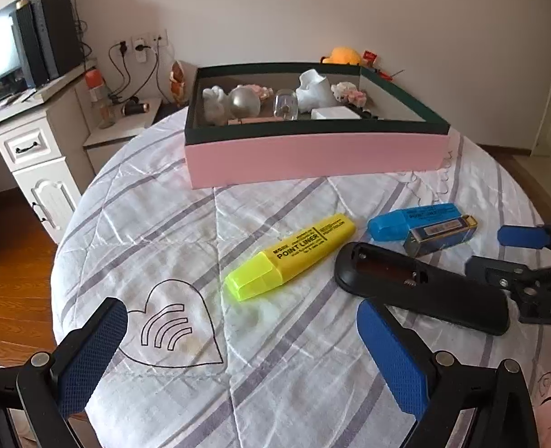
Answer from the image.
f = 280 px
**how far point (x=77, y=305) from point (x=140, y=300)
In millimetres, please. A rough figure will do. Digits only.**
51

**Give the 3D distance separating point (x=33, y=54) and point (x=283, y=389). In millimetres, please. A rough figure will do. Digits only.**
1238

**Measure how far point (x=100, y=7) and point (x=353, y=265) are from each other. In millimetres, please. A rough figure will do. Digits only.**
1430

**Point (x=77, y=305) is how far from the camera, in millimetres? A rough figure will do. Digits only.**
151

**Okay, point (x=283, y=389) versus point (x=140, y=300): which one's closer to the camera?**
point (x=283, y=389)

